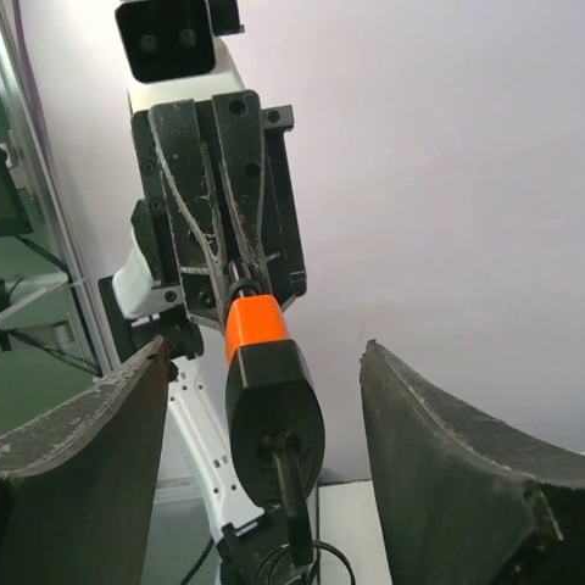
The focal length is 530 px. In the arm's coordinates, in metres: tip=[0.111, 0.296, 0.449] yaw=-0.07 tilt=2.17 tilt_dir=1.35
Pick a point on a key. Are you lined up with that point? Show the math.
Key: at (285, 475)
Where the gripper would land, going straight down: (266, 352)
Gap right in the picture ≈ 0.000 m
Gap up in the picture ≈ -0.026 m
Picture right, in the arm's axes = (cos(yaw), sin(yaw)) = (cos(-0.07), sin(-0.07)) = (0.998, -0.070)
Picture up, in the arm's axes = (-sin(yaw), cos(yaw)) = (0.070, 0.998)
Move = gap right × picture right + gap up × picture up = 0.000 × (0.998, -0.070) + (-0.026) × (0.070, 0.998) = (-0.002, -0.026) m
Goal = tip + move = (0.111, 0.296) + (-0.002, -0.026) = (0.109, 0.270) m
Distance to move = √((-0.002)² + (-0.026)²) = 0.026 m
Lined up (within 0.02 m)? 0.026 ≥ 0.02, so no
